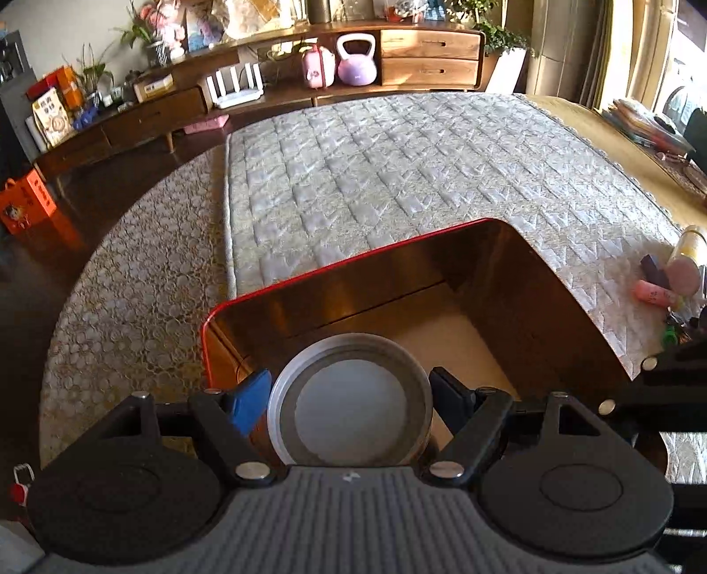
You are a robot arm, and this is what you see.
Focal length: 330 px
In this picture, how far from the camera is point (292, 41) (cm)? Number only.
135.4

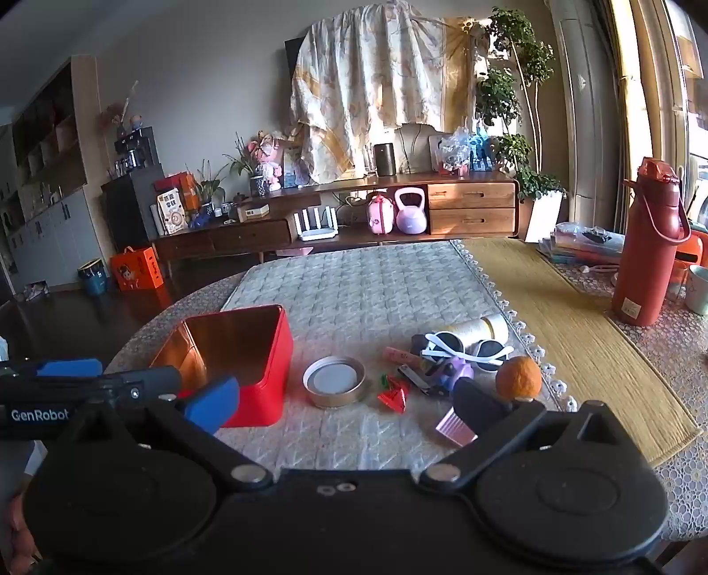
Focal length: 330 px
In this picture, how far from the camera is point (359, 36) (cm)? Number only.
146.7

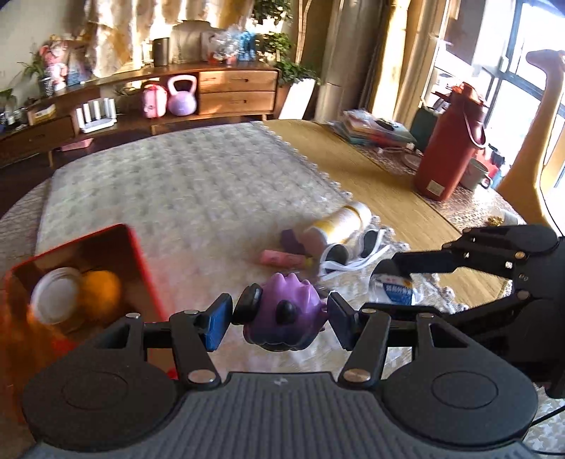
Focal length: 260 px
In this picture, how far from the camera is point (388, 334) (cm)? Number only.
8.6

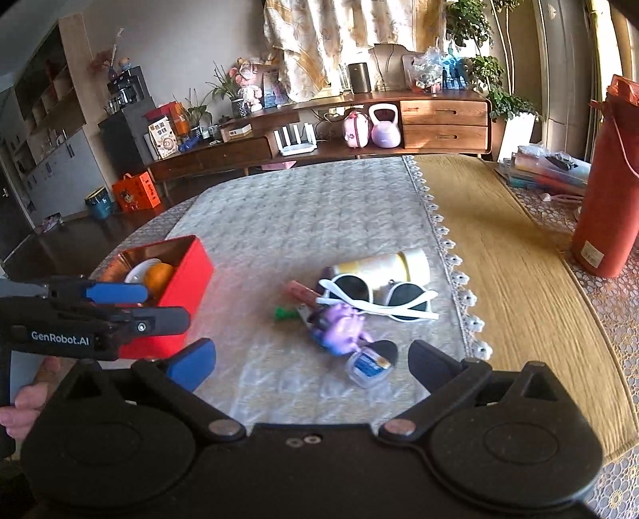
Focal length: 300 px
In this picture, how far from the camera is point (227, 53) (cm)? Number only.
165.5

